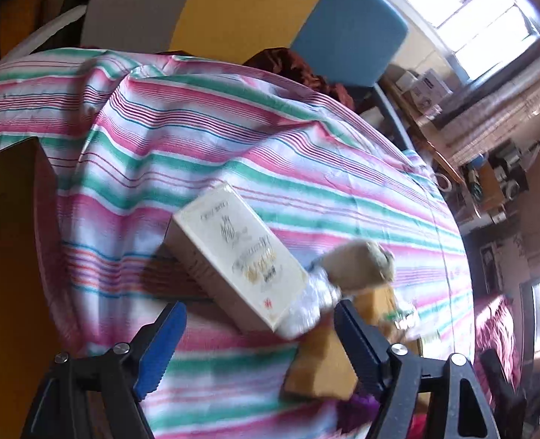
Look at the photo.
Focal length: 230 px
The range from the camera to the yellow sponge near (x=321, y=366) is 15.1 cm.
The distance between the camera and the sock near (x=358, y=265) comes out to 18.5 cm.
Looking through the camera, the cream box near (x=235, y=254) is about 14.1 cm away.
Comparing the point at (x=381, y=398) and the point at (x=222, y=148), the more distant object is the point at (x=222, y=148).
